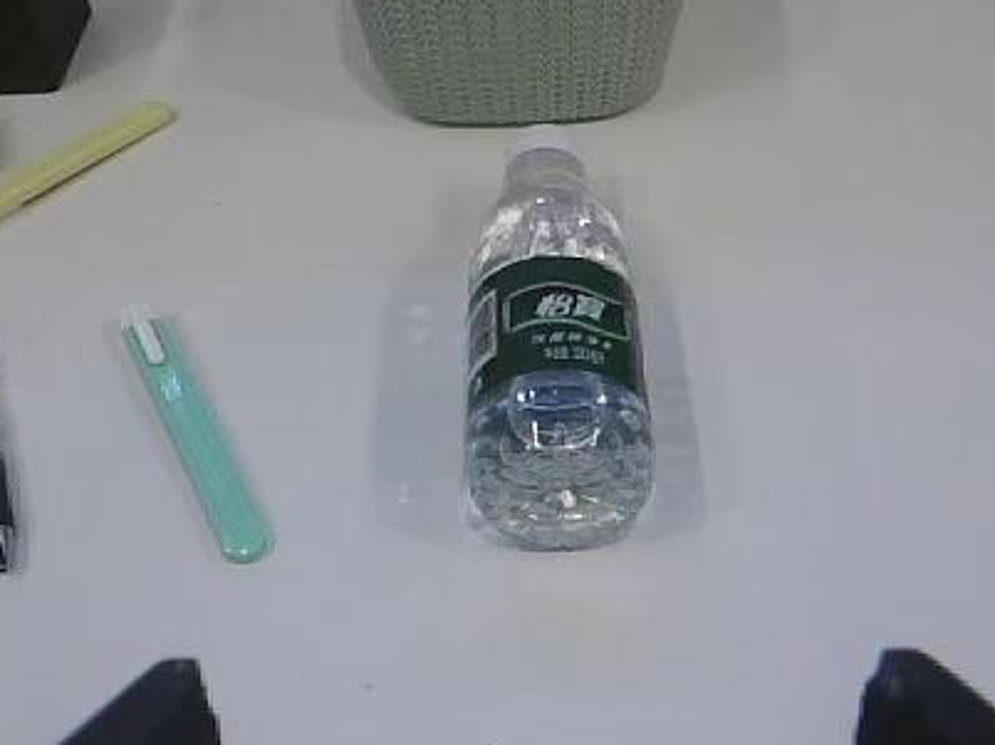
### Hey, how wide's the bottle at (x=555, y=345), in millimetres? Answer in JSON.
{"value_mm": 58}

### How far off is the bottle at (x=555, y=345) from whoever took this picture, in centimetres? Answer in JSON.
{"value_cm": 38.1}

